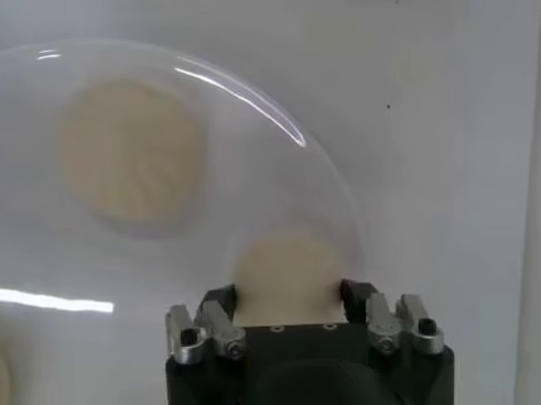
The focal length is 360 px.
Estimate the camera's range to the surface at (43, 302).
Roughly 241 mm from the viewpoint.

Who is nearer to the camera, the surface at (379, 184) or the surface at (137, 193)?
The surface at (137, 193) is nearer the lens.

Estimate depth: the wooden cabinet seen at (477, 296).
I can't answer that: there isn't a wooden cabinet in the photo.

Does the photo show a plate? (yes/no)
yes

